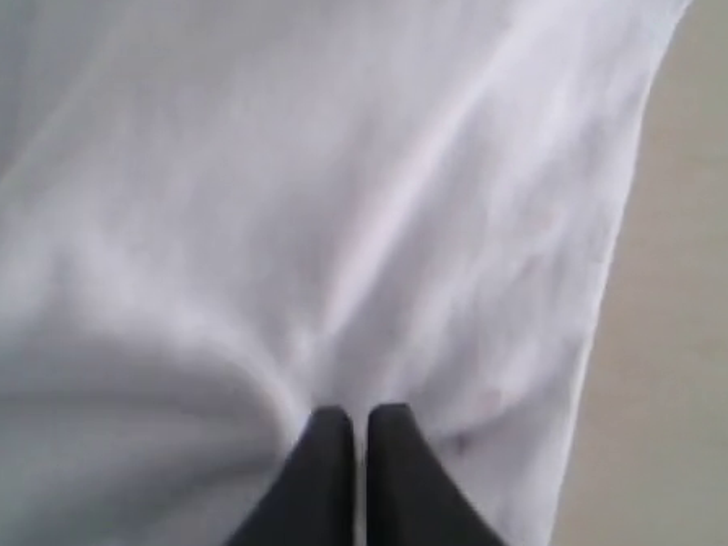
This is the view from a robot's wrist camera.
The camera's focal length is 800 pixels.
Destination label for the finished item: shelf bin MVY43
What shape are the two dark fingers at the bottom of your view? They are tapered, getting narrower toward blunt tips that sit side by side.
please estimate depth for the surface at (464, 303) The camera is separated from the surface at (464, 303) by 13.8 centimeters.
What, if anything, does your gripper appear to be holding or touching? The gripper's closed tips appear to be at or just above a wrinkled, whitish piece of fabric, but it's unclear whether they are gripping it.
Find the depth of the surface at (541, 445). The camera sees the surface at (541, 445) at a depth of 14.4 centimeters.
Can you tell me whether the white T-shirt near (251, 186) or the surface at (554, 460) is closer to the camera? Weighing the white T-shirt near (251, 186) against the surface at (554, 460) for camera distance, the nearer is the white T-shirt near (251, 186).
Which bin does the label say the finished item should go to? Shelf bin MVY43
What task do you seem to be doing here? You seem to be handling a piece of cloth laid on a flat surface, perhaps to fold or straighten it.
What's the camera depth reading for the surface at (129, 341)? The range from the camera to the surface at (129, 341) is 12.0 centimeters.
